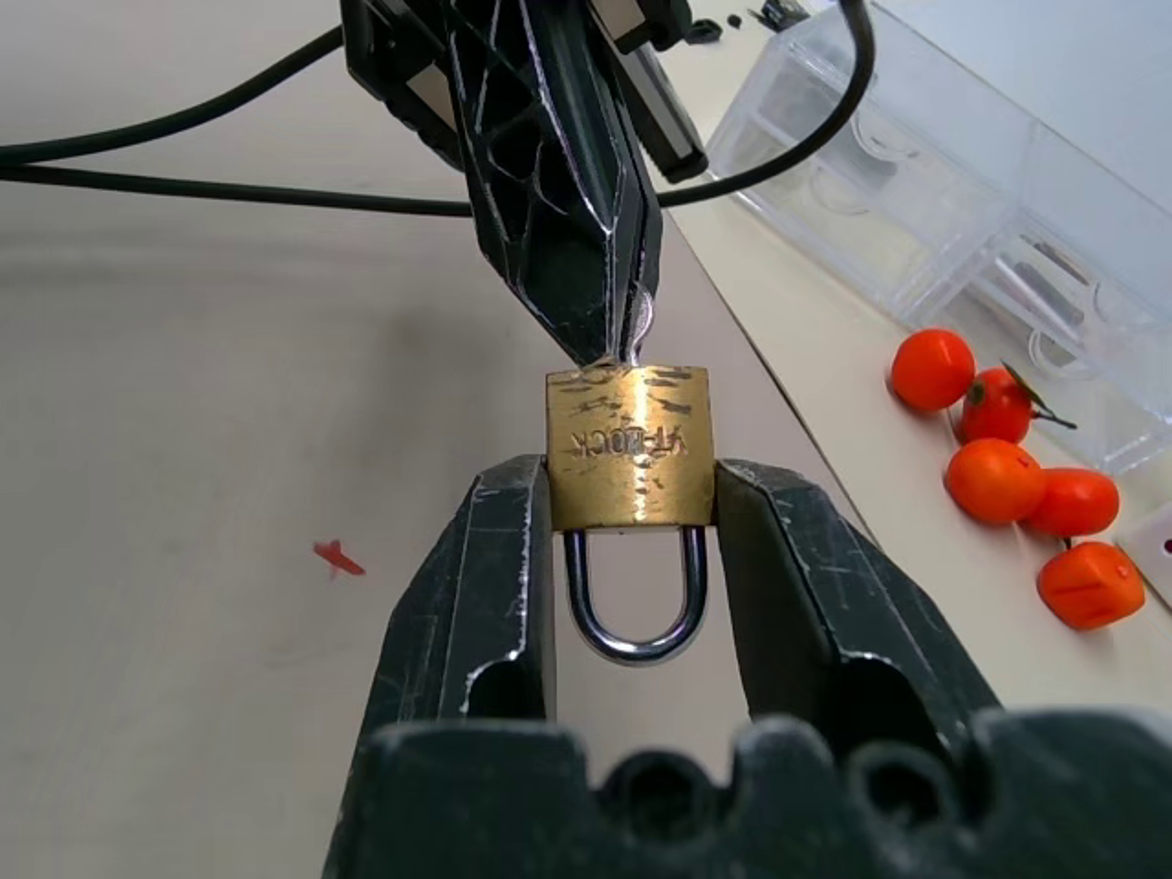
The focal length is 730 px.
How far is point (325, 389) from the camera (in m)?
0.24
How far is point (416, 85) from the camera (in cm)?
13.9
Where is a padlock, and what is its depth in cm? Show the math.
Position in the image: (629, 429)
Edges: (630, 367), (630, 663)
Apparent span = 663 - 367 = 296 px
Actual span ≈ 4.4 cm
Depth = focal length · actual span / apparent span = 730 · 4.4 / 296 = 10.9 cm
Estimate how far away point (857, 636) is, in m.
0.06
